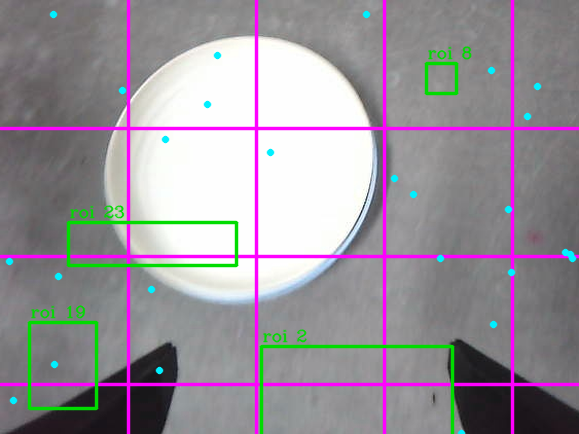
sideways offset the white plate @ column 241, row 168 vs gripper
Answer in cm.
left: 5.9
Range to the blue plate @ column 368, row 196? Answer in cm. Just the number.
33.5
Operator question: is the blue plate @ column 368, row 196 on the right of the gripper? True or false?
True.
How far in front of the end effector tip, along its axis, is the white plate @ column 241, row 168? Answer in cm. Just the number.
27.2
